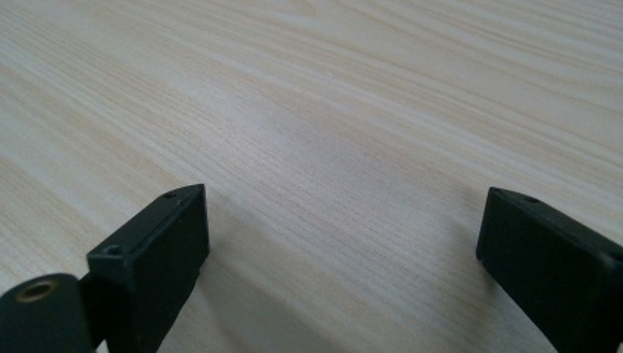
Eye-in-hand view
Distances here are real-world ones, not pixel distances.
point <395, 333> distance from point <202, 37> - 14.6 cm
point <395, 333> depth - 9.2 cm
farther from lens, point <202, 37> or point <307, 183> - point <202, 37>
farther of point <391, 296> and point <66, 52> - point <66, 52>
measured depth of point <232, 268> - 10.1 cm
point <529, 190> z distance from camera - 11.3 cm
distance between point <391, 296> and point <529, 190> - 6.4 cm
